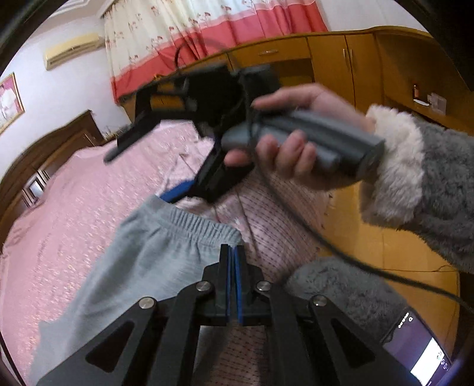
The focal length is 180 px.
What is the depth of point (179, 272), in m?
0.144
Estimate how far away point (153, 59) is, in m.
1.525
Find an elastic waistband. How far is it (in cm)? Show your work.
Pixel: (209, 232)
Endpoints: (187, 236), (196, 214)
Apparent size = √((196 - 187)² + (236 - 214)²) = 24 px
Physical size ≈ 2.2 cm
Depth = focal length × physical size / apparent size = 180 × 2.2 / 24 = 16.5 cm
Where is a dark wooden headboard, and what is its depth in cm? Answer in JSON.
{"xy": [86, 134], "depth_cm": 153.5}
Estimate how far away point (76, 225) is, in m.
0.315
